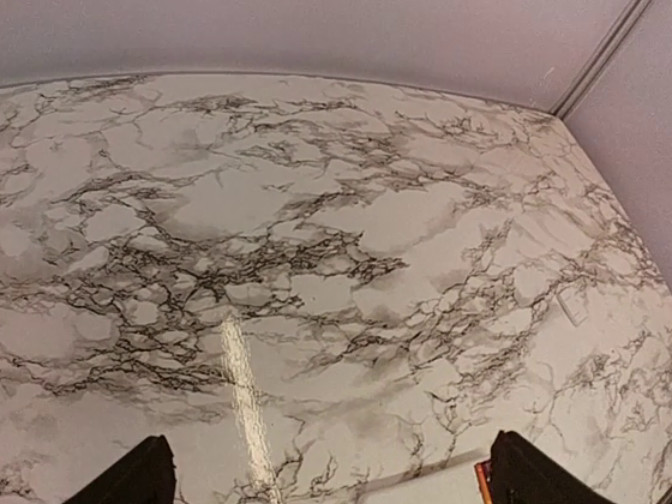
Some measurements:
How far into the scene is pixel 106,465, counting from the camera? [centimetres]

Approx. 23.1 centimetres

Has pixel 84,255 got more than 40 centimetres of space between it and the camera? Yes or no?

No

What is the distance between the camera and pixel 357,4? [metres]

Approx. 0.499 metres

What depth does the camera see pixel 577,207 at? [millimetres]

Approx. 592 millimetres

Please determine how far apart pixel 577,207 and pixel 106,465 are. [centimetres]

Approx. 70.9 centimetres

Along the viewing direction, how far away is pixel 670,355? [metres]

Approx. 0.479 metres

